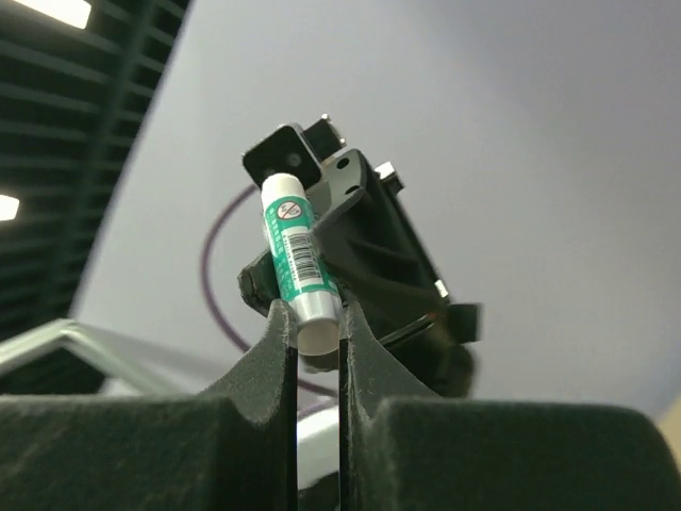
<question>I want to know how far the spot at (451, 374) is from the camera. A rough figure will do.</question>
<answer>The range from the camera to the spot at (451, 374) is 32 cm.</answer>
<question>Find the depth of the spot at (362, 142). A rough figure will do.</question>
<answer>The spot at (362, 142) is at a depth of 71 cm.</answer>
<question>From the camera, how far is the spot at (265, 75)? A rough figure will do.</question>
<answer>In camera coordinates, the spot at (265, 75) has a depth of 72 cm.</answer>
<question>Am I right that the spot at (467, 75) is closer to the camera than the spot at (39, 199), or not? Yes or no?</question>
<answer>yes</answer>
<question>depth of the spot at (164, 53)
A rough figure will do.</question>
<answer>The camera is separated from the spot at (164, 53) by 266 cm.</answer>
<question>quick q: the spot at (139, 32) under 500 cm from the cam? Yes or no?</question>
<answer>yes</answer>
